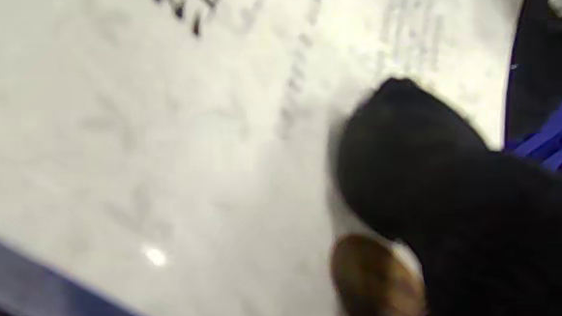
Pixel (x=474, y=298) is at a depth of 6.7 centimeters.
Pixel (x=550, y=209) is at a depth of 6.5 centimeters.
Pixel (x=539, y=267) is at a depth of 6.3 centimeters.
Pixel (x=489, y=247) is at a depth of 6.7 centimeters.
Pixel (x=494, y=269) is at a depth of 6.6 centimeters.
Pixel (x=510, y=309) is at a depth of 6.4 centimeters.
